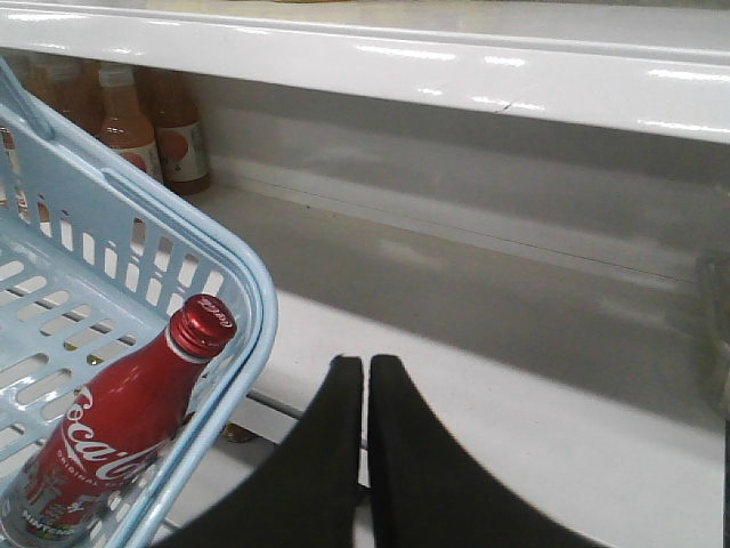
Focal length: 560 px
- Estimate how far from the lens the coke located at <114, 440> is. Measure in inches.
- 10.7 inches.
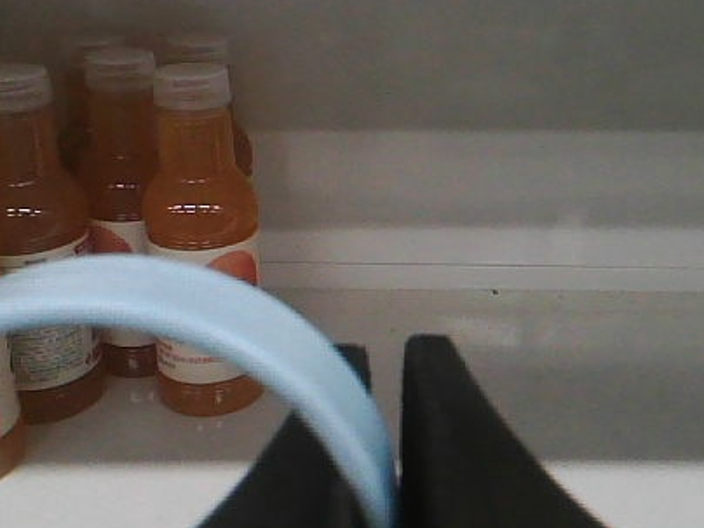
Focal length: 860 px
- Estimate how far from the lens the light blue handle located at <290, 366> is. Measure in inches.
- 3.8 inches.
